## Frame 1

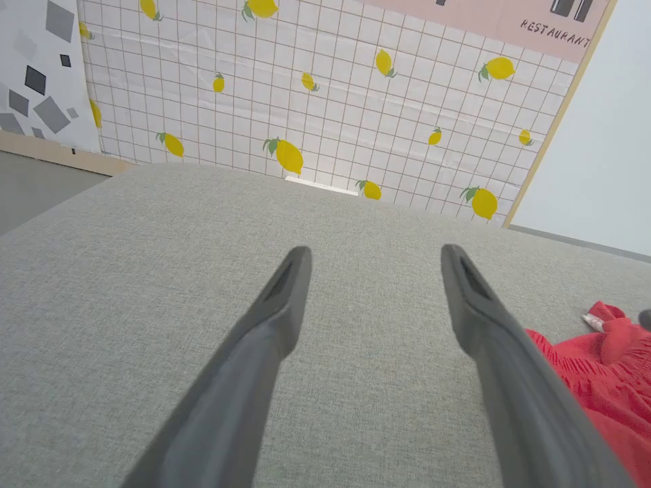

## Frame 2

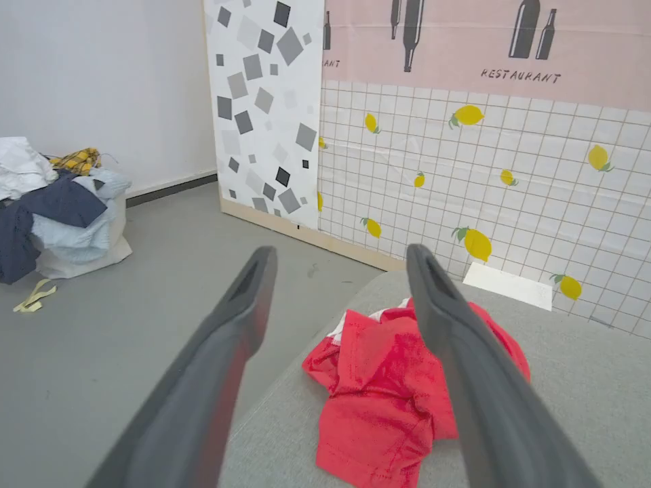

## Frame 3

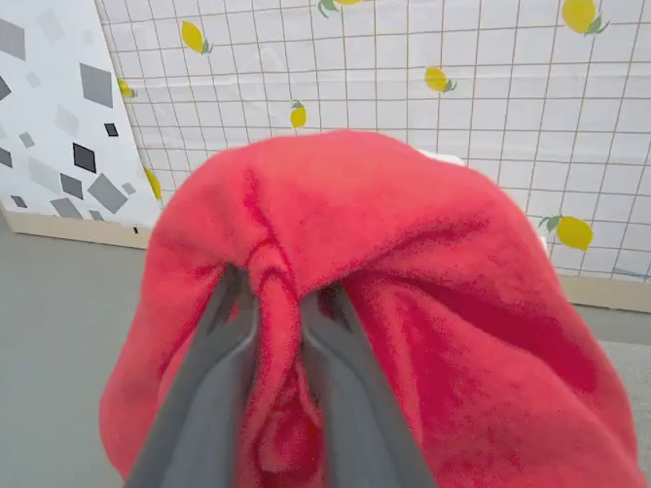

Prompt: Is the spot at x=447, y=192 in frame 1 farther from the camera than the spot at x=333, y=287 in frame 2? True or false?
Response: false

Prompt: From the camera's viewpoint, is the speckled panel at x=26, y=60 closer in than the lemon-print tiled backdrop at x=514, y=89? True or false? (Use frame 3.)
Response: false

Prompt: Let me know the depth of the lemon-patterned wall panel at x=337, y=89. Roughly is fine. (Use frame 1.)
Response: roughly 873 millimeters

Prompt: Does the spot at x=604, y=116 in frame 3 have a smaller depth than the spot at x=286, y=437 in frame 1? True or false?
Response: false

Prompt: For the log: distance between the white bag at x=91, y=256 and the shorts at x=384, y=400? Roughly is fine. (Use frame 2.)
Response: roughly 1115 millimeters

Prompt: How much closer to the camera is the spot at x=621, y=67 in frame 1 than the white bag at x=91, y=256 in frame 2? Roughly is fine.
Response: 256 millimeters

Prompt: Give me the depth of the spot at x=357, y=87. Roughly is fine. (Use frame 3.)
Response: roughly 824 millimeters

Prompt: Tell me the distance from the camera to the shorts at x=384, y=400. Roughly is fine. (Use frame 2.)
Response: roughly 320 millimeters

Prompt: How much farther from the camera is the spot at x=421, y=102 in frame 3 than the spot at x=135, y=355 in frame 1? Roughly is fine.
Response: 585 millimeters

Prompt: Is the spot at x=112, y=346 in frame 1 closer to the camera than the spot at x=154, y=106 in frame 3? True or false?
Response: true

